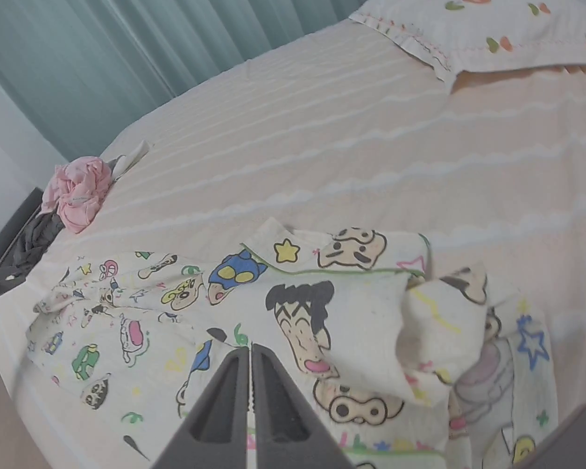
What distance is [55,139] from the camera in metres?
1.617

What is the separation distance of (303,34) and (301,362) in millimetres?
1541

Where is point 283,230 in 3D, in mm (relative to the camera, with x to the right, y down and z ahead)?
(-9, -4, 220)

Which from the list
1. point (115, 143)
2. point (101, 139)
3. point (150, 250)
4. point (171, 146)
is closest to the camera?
point (150, 250)

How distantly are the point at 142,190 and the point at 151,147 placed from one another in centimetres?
30.6

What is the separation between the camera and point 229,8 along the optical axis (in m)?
0.986

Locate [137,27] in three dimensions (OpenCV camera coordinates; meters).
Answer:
(-0.900, -1.303, 0.990)

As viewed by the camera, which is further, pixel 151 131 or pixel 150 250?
pixel 151 131

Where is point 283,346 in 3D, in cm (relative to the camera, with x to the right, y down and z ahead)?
(-0.4, 6.5, 13.6)

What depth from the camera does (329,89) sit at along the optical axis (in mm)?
398

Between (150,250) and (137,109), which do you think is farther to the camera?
(137,109)

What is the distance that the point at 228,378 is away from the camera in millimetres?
71

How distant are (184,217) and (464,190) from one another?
0.321 metres

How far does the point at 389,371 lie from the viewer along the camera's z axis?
8.6 centimetres

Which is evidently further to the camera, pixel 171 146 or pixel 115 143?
pixel 115 143

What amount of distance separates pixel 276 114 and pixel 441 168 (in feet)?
1.007

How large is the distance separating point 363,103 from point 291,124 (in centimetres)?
11.3

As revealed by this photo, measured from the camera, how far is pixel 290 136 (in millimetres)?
340

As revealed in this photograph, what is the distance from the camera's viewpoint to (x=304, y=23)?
1.070 metres

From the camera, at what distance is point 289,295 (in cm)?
13.3

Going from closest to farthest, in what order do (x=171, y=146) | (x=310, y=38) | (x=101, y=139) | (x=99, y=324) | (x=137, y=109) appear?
(x=99, y=324)
(x=171, y=146)
(x=310, y=38)
(x=137, y=109)
(x=101, y=139)

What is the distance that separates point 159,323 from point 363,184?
239 mm

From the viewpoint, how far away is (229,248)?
9.62 inches
